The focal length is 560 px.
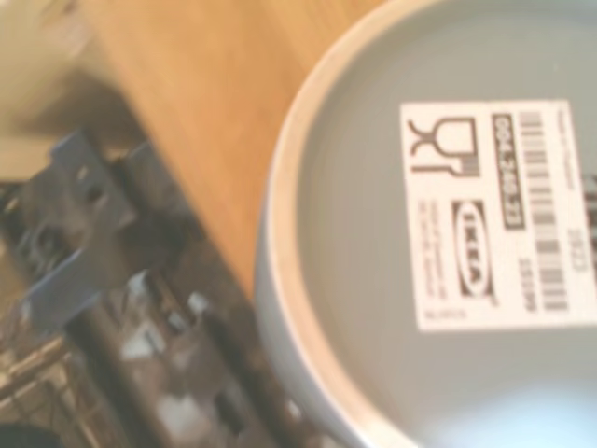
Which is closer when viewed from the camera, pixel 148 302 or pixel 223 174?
pixel 223 174

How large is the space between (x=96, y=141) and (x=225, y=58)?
0.11 metres

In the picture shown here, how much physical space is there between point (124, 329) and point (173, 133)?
0.12 metres

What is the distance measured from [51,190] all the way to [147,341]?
0.270 feet

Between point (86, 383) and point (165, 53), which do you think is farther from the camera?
point (86, 383)

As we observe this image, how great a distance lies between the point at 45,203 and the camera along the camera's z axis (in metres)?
0.26

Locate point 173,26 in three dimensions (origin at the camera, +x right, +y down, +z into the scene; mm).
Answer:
(-41, -62, 173)

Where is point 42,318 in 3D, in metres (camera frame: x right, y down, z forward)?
(-0.105, 0.036, 0.224)

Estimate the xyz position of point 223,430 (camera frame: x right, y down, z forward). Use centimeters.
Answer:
(-3.7, 9.2, 25.4)

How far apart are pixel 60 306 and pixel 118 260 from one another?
1.11 inches

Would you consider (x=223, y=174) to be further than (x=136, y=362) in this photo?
No

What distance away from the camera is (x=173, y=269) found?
25.9 cm

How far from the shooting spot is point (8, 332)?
0.23m

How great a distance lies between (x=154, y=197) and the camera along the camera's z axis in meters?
0.26

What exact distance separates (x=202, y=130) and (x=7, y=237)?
14.0 centimetres

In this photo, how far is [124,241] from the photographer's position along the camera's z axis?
23.2cm

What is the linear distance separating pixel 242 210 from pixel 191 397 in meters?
0.12

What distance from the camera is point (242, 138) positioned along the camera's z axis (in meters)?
0.17

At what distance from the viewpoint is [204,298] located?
25.8cm

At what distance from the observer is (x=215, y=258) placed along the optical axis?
0.26 m

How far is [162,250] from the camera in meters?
0.24
